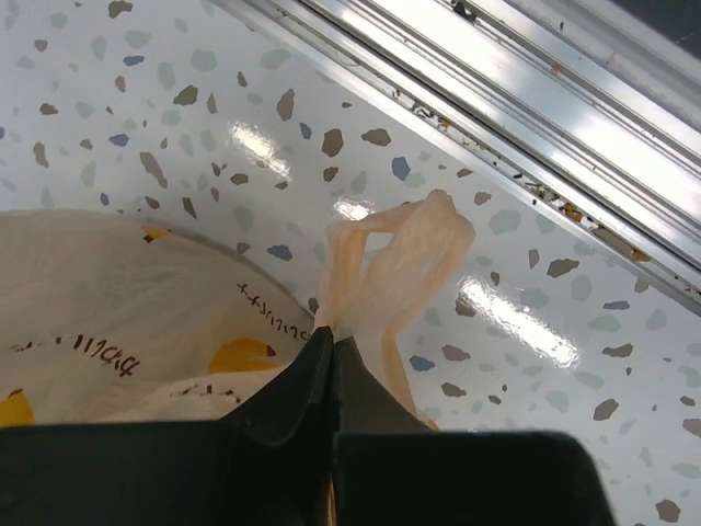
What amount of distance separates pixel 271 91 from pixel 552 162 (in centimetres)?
19.3

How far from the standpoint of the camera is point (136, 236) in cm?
27.5

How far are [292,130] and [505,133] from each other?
0.14 m

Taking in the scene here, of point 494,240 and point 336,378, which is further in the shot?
point 494,240

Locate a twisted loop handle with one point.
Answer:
(401, 258)

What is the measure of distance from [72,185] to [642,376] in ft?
1.48

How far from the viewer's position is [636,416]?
30.5 cm

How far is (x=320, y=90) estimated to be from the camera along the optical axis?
0.28 m

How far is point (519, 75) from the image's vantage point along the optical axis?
0.26 meters

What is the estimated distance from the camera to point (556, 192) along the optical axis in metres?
0.28

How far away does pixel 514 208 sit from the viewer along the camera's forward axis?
11.17 inches

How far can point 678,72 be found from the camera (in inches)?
9.69

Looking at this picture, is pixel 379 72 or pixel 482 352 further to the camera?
pixel 482 352

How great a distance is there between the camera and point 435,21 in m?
0.26

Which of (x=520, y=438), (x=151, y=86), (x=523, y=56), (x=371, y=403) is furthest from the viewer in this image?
(x=151, y=86)

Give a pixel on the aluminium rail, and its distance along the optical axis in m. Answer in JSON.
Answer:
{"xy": [526, 99], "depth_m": 0.265}

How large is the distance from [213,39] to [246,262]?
157 millimetres

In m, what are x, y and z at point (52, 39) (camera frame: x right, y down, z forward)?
(-0.223, -0.165, 0.308)

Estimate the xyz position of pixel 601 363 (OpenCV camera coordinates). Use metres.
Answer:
(0.173, 0.069, 0.300)
